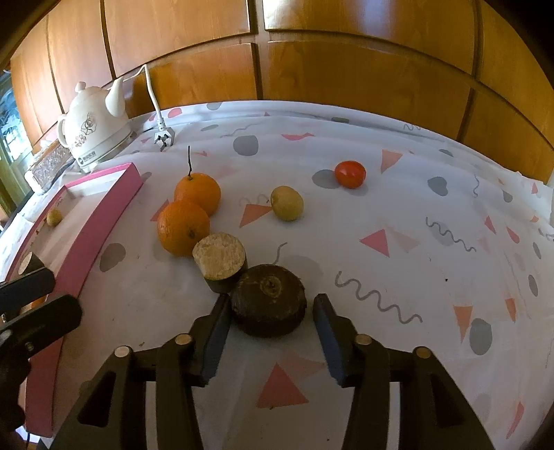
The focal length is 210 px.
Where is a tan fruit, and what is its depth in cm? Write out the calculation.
Pixel: (287, 204)
Edge pixels: (287, 186), (287, 221)
Span in the image = 221 - 186 = 35 px
Actual span ≈ 2.7 cm
Distance from the camera = focal length * actual span / span in the image = 210 * 2.7 / 35 = 16.2 cm
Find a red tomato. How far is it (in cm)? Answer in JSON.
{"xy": [349, 174], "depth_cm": 18.5}
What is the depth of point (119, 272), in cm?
13.8
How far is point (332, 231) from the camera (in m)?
0.162
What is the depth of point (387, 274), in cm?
13.5
